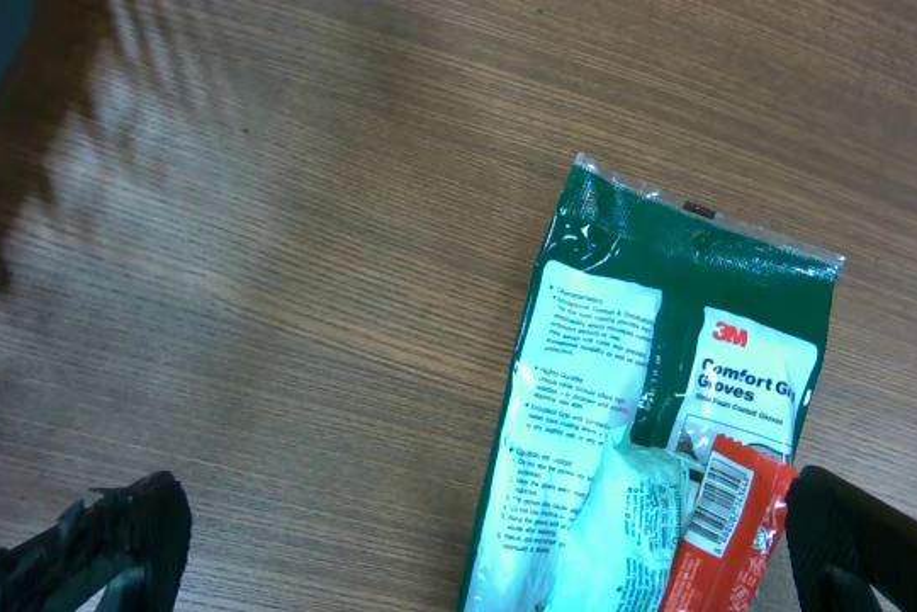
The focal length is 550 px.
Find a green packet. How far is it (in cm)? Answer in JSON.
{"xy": [675, 334], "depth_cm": 23.1}
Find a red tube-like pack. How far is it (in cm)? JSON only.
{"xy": [734, 532], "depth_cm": 18.7}
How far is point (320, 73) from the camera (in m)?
0.234
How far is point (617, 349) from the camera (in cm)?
22.6
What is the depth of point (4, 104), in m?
0.213
